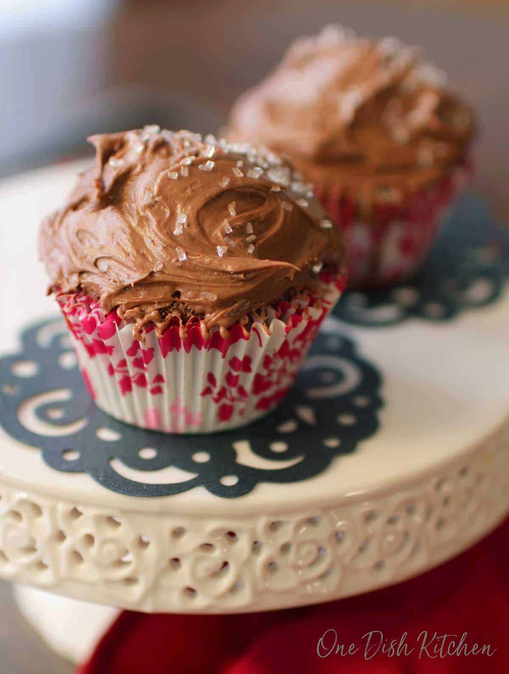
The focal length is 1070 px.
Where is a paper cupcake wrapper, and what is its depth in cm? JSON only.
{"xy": [193, 365], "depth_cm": 25.8}
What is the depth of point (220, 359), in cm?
25.6
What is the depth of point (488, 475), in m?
0.270
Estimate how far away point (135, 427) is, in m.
0.274
